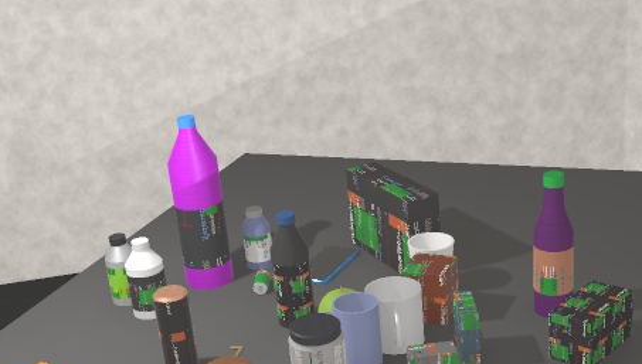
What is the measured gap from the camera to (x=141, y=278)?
5.423 feet

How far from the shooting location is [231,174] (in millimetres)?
2350

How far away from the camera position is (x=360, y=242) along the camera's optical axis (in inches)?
73.81

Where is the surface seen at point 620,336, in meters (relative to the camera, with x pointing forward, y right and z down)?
(1.458, 0.440, 0.228)

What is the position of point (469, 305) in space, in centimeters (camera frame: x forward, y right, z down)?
(144.4, 21.8, 18.1)

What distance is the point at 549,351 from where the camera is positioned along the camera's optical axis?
4.805 ft

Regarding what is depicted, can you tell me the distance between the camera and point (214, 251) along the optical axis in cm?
175.2

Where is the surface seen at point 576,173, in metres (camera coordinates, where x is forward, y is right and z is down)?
(2.144, 0.547, -0.017)

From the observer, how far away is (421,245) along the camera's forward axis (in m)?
1.697

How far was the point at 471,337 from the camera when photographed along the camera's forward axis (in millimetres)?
1432

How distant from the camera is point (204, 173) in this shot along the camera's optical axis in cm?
170.3

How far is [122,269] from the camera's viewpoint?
1.714 m
